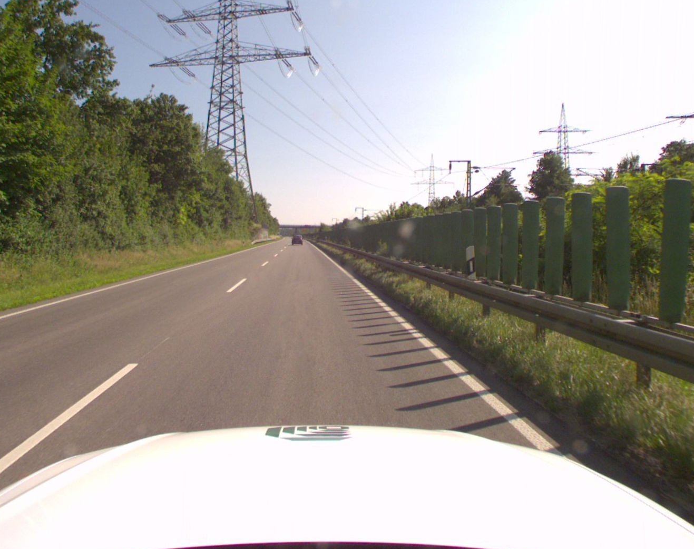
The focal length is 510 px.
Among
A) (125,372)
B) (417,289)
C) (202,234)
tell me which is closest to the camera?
(125,372)

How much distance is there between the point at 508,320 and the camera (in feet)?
27.1

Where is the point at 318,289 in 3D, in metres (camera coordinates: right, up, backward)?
(-0.87, -0.40, -14.49)

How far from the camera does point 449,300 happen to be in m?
10.7

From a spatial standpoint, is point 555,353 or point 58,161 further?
point 58,161

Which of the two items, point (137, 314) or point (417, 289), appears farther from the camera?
point (417, 289)

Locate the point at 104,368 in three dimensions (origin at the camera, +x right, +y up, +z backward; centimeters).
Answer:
(-285, -108, -584)

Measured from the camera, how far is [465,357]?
6.54 metres

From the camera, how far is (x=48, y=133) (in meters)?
17.6

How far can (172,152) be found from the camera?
111 ft

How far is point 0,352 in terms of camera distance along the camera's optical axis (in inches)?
260

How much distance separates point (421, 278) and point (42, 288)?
411 inches

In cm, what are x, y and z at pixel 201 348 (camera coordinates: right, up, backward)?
(-203, -99, -696)

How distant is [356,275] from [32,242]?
39.4 feet

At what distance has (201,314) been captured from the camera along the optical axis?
9.88 m

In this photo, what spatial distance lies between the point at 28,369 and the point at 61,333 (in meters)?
2.48

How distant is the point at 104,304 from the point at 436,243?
305 inches

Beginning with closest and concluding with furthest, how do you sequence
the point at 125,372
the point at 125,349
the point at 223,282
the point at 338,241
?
1. the point at 125,372
2. the point at 125,349
3. the point at 223,282
4. the point at 338,241

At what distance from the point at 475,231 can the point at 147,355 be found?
229 inches

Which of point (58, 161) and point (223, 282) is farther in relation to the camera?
point (58, 161)

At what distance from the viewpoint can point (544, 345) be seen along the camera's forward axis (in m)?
6.49

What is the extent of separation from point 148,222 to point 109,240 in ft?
27.2

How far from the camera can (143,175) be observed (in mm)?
30681
